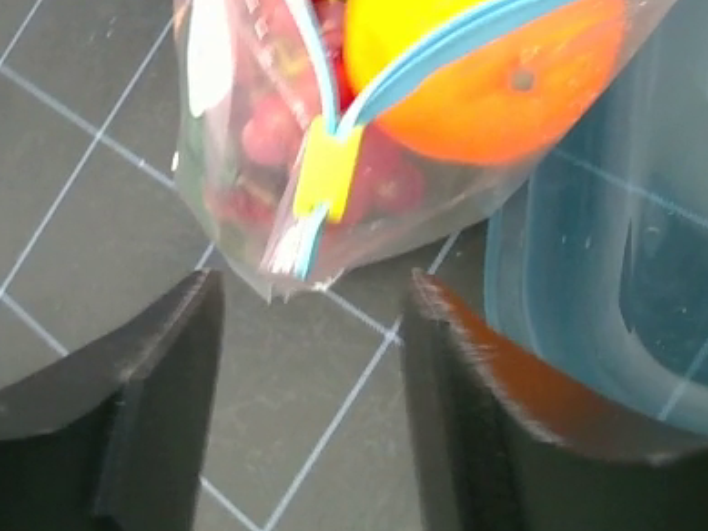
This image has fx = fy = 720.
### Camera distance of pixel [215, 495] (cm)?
34.2

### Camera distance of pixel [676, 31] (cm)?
30.7

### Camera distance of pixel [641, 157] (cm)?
30.4

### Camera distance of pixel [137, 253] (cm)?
37.9

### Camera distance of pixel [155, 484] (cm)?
9.3

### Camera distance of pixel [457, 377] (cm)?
9.5

